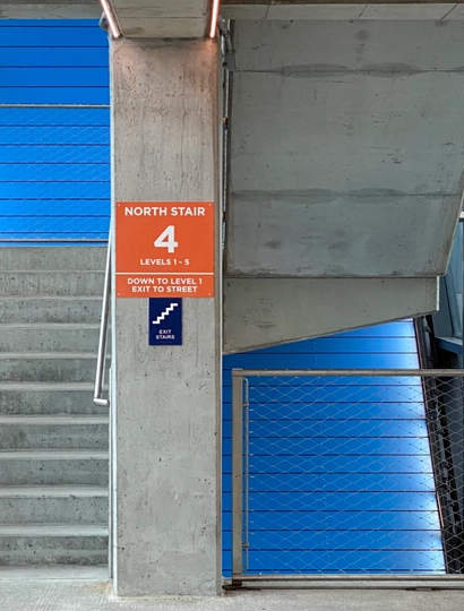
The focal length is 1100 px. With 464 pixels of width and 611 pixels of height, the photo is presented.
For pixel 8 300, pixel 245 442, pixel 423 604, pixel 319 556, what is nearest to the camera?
pixel 423 604

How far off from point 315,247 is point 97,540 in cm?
264

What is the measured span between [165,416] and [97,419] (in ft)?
4.25

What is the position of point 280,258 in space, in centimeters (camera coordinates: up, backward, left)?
(31, -731, -32)

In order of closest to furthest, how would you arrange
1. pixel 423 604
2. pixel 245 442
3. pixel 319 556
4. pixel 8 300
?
pixel 423 604 → pixel 245 442 → pixel 8 300 → pixel 319 556

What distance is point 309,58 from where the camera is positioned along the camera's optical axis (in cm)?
589

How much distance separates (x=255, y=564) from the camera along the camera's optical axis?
8.88m

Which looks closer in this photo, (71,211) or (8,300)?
(8,300)

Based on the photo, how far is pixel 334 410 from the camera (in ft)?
29.9

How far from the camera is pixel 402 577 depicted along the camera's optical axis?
5.15m

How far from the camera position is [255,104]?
20.1 feet

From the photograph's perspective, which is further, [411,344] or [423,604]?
[411,344]

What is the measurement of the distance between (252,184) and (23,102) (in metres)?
3.55

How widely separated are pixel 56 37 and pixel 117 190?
4.96m

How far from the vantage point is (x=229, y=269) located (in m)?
7.37

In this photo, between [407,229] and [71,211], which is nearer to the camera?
[407,229]

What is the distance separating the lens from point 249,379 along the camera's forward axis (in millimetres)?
9318

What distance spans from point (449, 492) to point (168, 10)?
5.52m

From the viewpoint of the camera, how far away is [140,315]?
496 centimetres

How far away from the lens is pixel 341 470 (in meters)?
9.01

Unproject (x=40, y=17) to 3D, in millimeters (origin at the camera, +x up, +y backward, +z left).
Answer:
(1316, -4956, 876)

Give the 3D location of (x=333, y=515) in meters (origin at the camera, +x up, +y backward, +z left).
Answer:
(-1.67, -8.78, -0.80)

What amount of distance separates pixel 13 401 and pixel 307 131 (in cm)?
231
